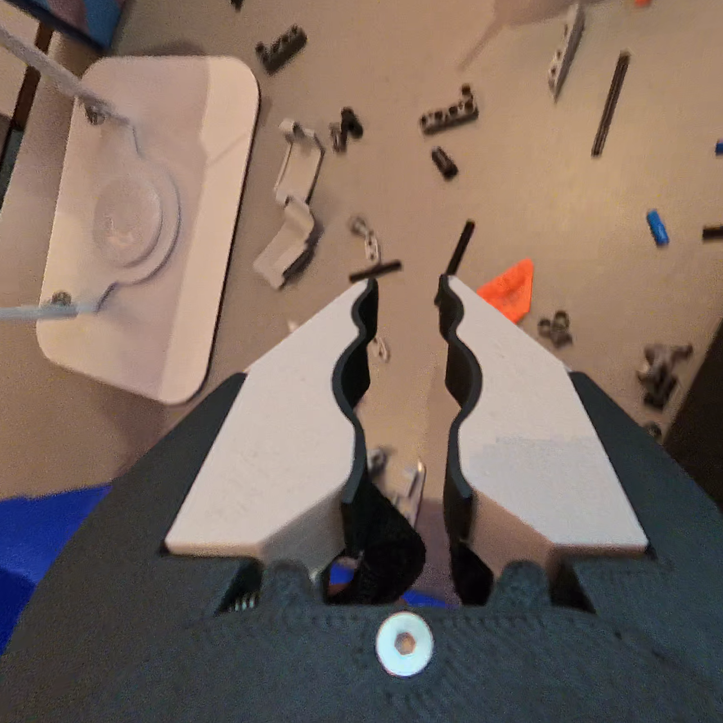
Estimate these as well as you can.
| the spot at 253,184 depth (centimetres) | 28.6 |
| estimated depth of the spot at 555,301 (centimetres) | 21.0 |
| the spot at 72,301 to the spot at 77,553 straight line (centimetres) | 33.1 |
| farther from viewpoint the spot at 423,255 vs the spot at 77,553 | spot at 423,255 |
| depth reading for the spot at 612,461 (centimetres) | 7.2 |
| camera range to the spot at 168,367 (centimetres) | 31.6 |
